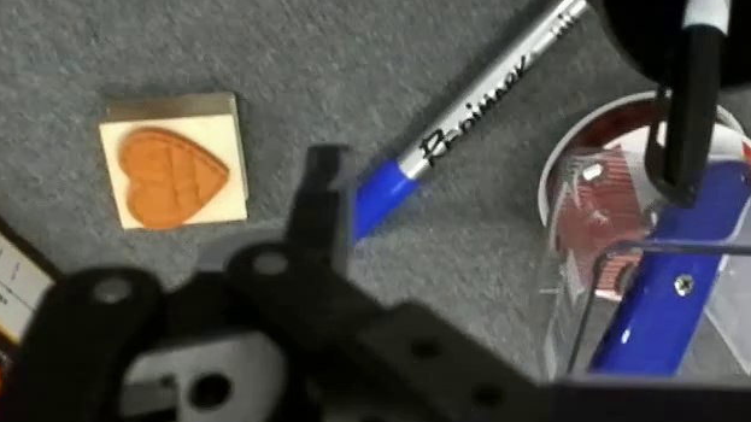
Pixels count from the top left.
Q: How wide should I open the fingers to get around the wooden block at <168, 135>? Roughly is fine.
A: 0.05 m
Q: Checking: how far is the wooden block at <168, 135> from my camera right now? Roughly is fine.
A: 0.35 m
